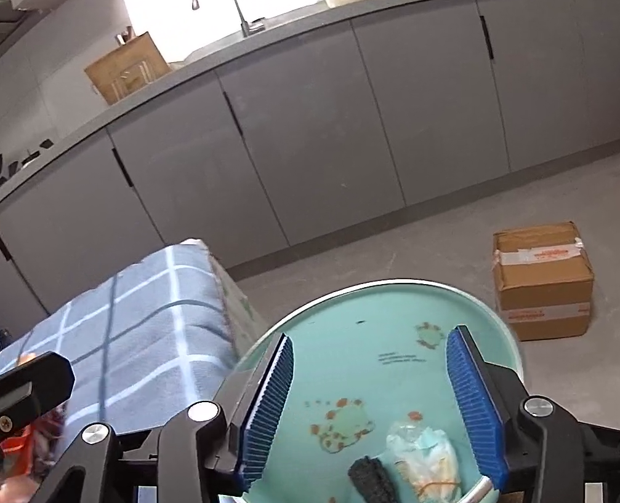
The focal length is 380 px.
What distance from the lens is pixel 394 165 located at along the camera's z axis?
3.869 ft

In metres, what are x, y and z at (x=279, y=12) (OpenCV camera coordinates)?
(-0.163, -1.010, 1.390)

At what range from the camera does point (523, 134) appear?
43.80 inches

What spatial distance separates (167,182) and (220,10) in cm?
82.0

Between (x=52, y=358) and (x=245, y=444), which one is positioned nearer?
(x=245, y=444)

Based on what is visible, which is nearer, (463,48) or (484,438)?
(484,438)

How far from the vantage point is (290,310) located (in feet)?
3.81

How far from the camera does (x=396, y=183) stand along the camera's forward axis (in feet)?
3.97

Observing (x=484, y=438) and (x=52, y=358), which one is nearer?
(x=484, y=438)

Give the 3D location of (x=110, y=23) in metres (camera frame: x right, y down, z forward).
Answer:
(-0.974, -1.031, 1.355)

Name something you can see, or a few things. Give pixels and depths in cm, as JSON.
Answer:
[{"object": "crumpled pale wrapper", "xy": [430, 467], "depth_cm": 31.9}, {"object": "black scrap", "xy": [380, 495], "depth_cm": 33.3}, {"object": "mint-green basin", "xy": [408, 320], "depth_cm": 31.7}, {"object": "taped cardboard box", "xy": [543, 280], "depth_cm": 64.4}, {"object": "grey cabinets", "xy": [414, 98], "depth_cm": 106.4}]

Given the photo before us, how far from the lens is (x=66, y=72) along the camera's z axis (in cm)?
144.8

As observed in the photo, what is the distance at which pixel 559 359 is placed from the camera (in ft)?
2.12

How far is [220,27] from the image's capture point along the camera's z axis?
4.622 ft

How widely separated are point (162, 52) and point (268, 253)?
103.8 cm

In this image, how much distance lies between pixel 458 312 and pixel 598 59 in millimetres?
1345

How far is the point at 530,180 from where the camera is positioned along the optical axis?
1.21 metres

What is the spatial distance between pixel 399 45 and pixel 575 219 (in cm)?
76.6
